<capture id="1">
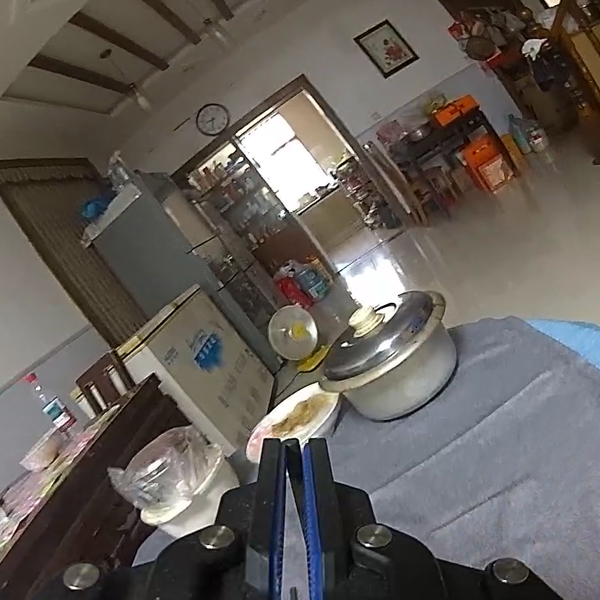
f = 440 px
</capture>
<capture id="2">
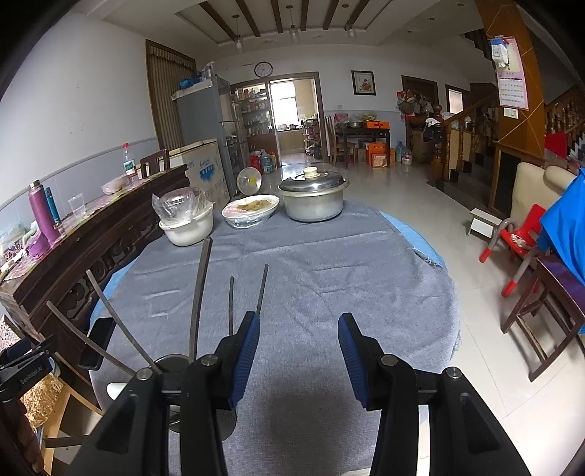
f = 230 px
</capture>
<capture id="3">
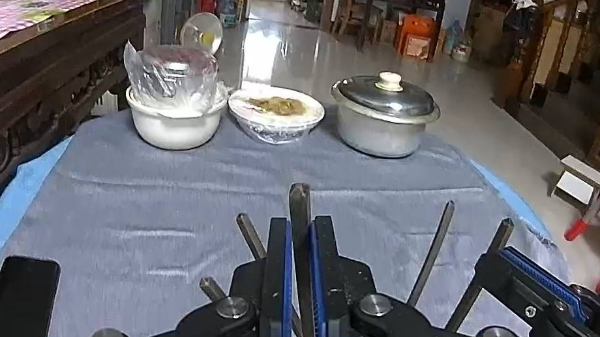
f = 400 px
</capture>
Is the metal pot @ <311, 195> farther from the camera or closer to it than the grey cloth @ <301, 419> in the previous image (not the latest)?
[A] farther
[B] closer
A
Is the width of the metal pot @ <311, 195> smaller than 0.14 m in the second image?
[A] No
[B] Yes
A
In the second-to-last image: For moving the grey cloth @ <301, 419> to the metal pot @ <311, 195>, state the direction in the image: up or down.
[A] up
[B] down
A
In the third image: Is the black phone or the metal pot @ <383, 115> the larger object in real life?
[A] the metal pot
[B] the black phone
A
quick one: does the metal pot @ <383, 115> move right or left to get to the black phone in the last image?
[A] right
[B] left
B
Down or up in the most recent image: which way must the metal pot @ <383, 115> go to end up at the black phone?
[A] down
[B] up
A
